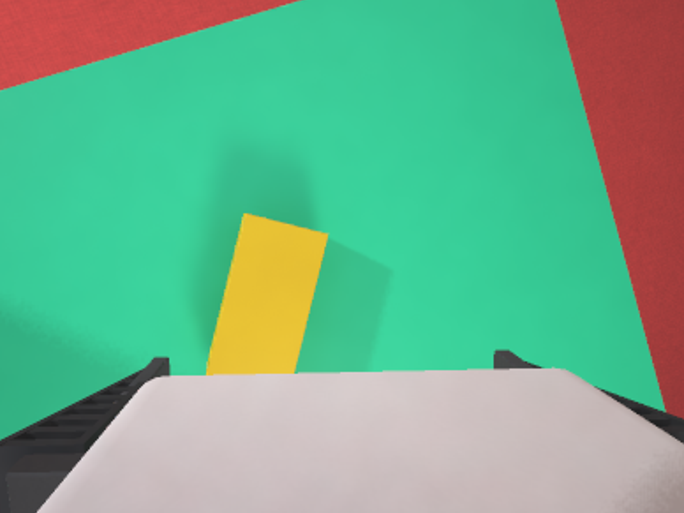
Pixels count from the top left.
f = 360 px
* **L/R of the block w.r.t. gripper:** left
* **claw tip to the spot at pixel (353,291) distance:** 122 millimetres
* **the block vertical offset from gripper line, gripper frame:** up: 2 millimetres
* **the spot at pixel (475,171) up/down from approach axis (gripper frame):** up: 76 millimetres
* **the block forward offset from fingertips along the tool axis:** 83 millimetres
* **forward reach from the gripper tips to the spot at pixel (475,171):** 141 millimetres
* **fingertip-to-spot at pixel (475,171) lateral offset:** right: 112 millimetres
